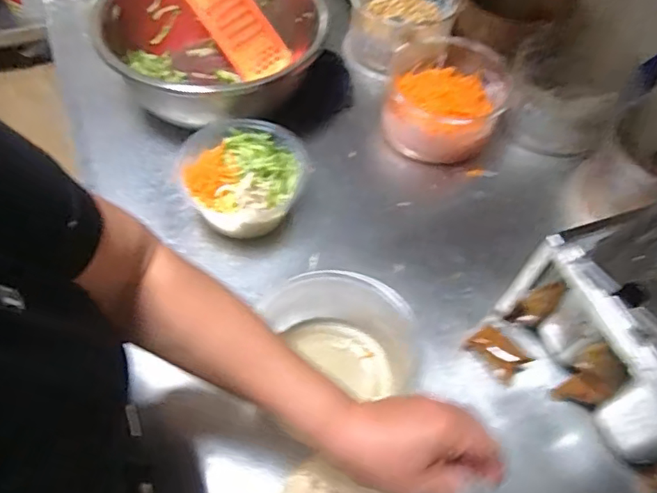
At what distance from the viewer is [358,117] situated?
95.0cm

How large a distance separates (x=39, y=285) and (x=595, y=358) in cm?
58.7

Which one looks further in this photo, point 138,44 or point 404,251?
point 138,44

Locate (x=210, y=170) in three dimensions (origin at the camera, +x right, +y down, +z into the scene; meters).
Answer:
(-0.149, -0.093, 0.688)

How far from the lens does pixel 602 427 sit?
1.942 ft

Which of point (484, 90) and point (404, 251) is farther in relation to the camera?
point (484, 90)

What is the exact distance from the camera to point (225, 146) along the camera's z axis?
2.351ft

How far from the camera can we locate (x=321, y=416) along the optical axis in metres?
0.389

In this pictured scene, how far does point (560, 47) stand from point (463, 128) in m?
0.228

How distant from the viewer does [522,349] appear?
2.093 ft

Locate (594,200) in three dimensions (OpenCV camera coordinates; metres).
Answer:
(0.362, -0.060, 0.786)

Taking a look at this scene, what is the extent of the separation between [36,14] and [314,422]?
2.039 meters

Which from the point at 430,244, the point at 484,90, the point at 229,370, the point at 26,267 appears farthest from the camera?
the point at 484,90

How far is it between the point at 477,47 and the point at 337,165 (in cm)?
26.7

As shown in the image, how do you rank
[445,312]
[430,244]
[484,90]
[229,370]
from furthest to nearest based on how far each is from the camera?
[484,90], [430,244], [445,312], [229,370]

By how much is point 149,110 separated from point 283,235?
274mm

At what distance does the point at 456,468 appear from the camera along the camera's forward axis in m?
0.392

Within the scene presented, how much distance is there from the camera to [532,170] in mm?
833

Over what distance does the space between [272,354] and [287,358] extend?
0.012 m

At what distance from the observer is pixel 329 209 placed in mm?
776

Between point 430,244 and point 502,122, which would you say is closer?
point 430,244

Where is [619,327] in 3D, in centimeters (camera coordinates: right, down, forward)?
(26.0, 7.5, 50.7)

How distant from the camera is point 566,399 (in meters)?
0.623
